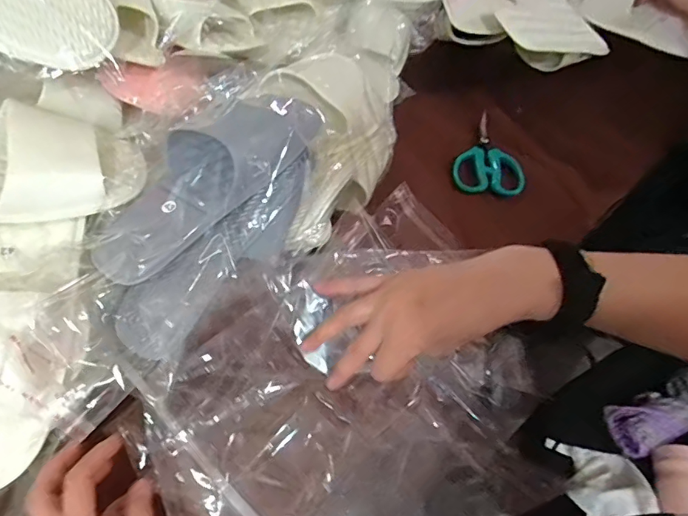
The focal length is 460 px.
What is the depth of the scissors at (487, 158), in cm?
61.1
